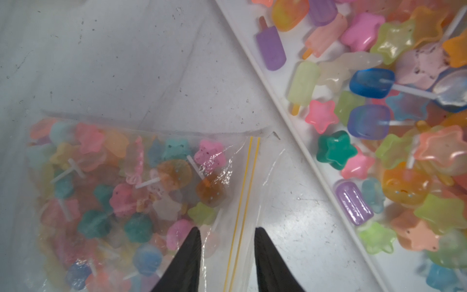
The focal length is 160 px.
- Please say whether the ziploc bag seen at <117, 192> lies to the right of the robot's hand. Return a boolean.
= false
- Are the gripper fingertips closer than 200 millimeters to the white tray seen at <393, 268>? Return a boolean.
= true
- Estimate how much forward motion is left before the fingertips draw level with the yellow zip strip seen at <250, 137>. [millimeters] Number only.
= 54
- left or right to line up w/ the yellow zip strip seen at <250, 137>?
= right
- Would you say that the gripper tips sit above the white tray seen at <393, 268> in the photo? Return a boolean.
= true
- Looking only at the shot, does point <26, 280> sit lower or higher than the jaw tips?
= lower
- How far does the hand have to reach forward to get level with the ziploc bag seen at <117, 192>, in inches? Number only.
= 1.4
